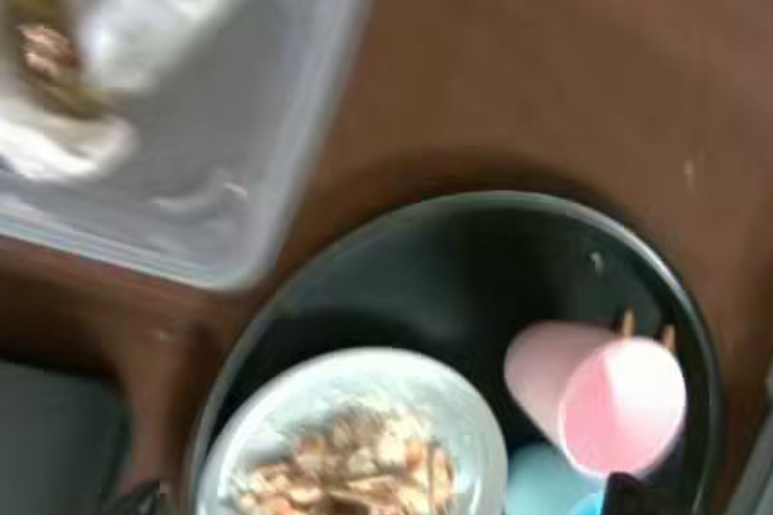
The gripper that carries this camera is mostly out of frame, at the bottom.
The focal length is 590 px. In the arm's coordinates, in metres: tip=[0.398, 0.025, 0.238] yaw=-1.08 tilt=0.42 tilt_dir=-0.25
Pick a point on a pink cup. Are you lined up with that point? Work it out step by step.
Pink cup: pixel (596, 381)
Going straight down, the gripper lands at: (264, 291)
Error right in the picture ~ 0.160 m
Error up in the picture ~ -0.040 m
Picture right, in the arm's axes = (cos(yaw), sin(yaw)) = (cos(-1.08), sin(-1.08)) = (0.471, -0.882)
Picture up, in the arm's axes = (-sin(yaw), cos(yaw)) = (0.882, 0.471)
Move = error right * picture right + error up * picture up = 0.160 * (0.471, -0.882) + (-0.040) * (0.882, 0.471) = (0.040, -0.160) m
Target = tip + move = (0.398, 0.025) + (0.040, -0.160) = (0.438, -0.135) m
Distance to move = sqrt(0.040**2 + (-0.160)**2) = 0.165 m
Lined up (within 0.02 m)? 0.165 >= 0.02, so no
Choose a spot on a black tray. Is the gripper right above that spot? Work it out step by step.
Black tray: pixel (474, 263)
Going straight down, the gripper lands at: (264, 291)
Error right in the picture ~ 0.127 m
Error up in the picture ~ 0.014 m
Picture right, in the arm's axes = (cos(yaw), sin(yaw)) = (cos(-1.08), sin(-1.08)) = (0.471, -0.882)
Picture up, in the arm's axes = (-sin(yaw), cos(yaw)) = (0.882, 0.471)
Move = error right * picture right + error up * picture up = 0.127 * (0.471, -0.882) + 0.014 * (0.882, 0.471) = (0.072, -0.105) m
Target = tip + move = (0.398, 0.025) + (0.072, -0.105) = (0.470, -0.080) m
Distance to move = sqrt(0.072**2 + (-0.105)**2) = 0.127 m
Lined up (within 0.02 m)? 0.127 >= 0.02, so no
